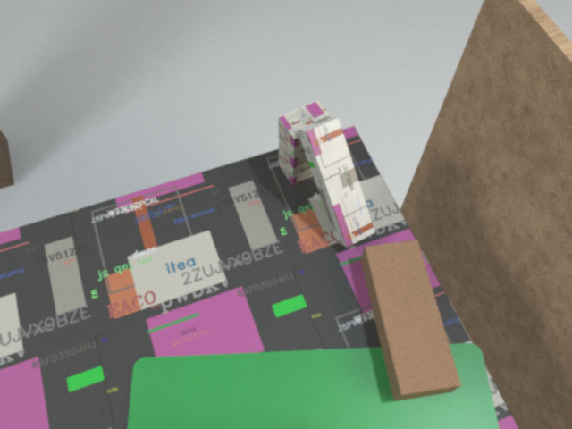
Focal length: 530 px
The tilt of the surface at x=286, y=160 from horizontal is 90°.
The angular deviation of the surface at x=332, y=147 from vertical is 44°.
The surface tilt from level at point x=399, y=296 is 0°.
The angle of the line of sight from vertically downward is 29°.
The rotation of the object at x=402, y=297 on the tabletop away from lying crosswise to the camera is 81°.
